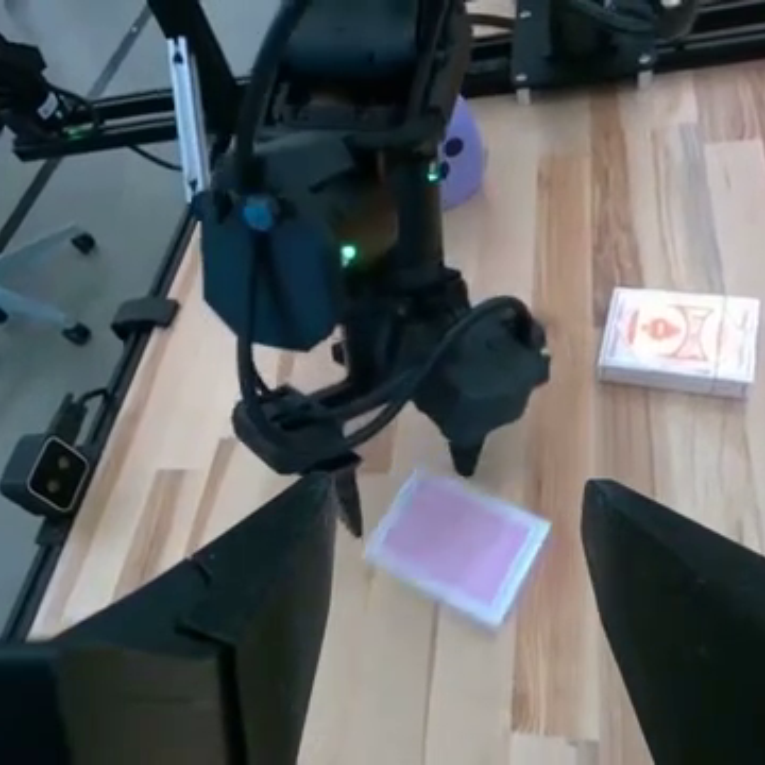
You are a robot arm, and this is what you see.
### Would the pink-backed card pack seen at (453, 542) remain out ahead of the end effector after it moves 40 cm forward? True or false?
false

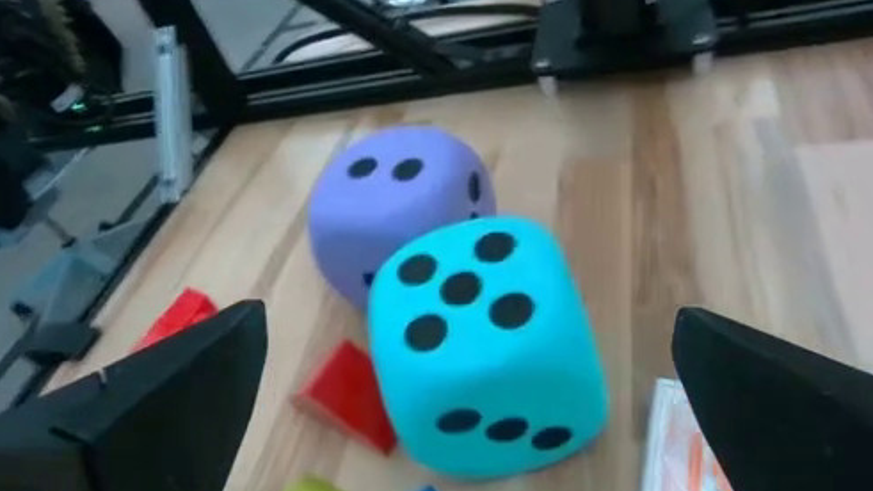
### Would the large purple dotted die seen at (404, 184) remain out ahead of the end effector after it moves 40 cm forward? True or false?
false

